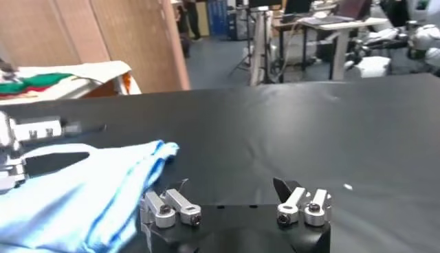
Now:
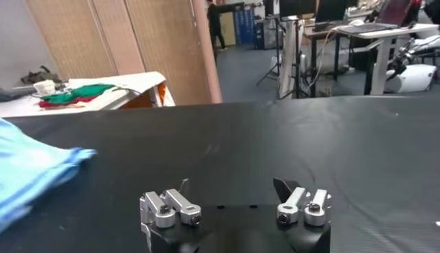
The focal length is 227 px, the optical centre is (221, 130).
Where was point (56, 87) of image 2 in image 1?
[6, 76]
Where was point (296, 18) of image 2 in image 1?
[265, 9]
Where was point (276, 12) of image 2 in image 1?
[245, 3]
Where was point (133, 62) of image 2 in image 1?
[97, 51]
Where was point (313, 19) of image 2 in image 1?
[282, 11]
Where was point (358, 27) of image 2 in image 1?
[319, 20]
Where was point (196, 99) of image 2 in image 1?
[166, 90]
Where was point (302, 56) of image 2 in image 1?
[273, 47]
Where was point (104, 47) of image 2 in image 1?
[64, 34]
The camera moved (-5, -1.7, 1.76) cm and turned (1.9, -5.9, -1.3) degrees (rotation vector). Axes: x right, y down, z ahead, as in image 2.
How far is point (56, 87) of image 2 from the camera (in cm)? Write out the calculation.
In image 1: (6, 76)
Lens distortion: small
Corrected for the turn = (6, 76) rotated by (-1.9, 5.9, 1.3) degrees = (49, 84)
Parallax in x = 49 − 56 = -7 px, too small to triangulate
Estimated depth ≈ 111.5 cm
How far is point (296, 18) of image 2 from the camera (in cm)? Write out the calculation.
In image 1: (265, 9)
Lens distortion: small
Corrected for the turn = (265, 9) rotated by (-1.9, 5.9, 1.3) degrees = (292, 17)
Parallax in x = 292 − 296 = -4 px, too small to triangulate
Estimated depth ≈ 207.0 cm
